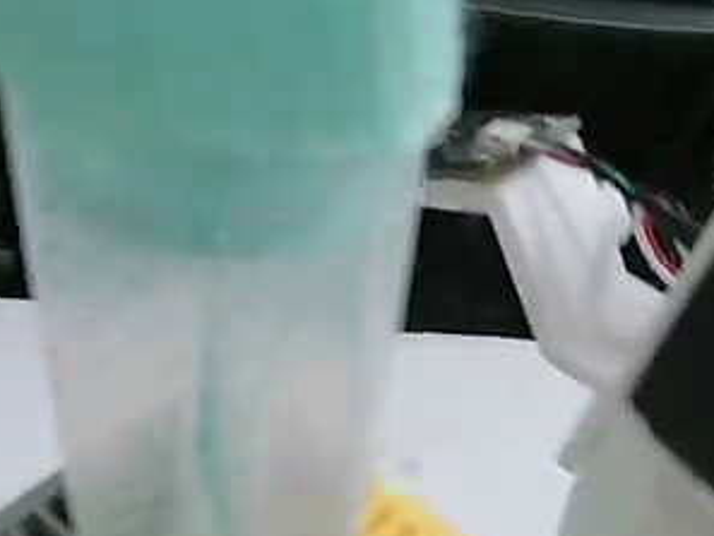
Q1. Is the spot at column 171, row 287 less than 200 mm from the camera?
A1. yes

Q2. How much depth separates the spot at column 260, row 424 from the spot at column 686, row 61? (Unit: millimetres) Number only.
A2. 439

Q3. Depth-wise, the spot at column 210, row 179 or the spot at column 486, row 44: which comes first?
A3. spot at column 210, row 179

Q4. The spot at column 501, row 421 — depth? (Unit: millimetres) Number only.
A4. 510

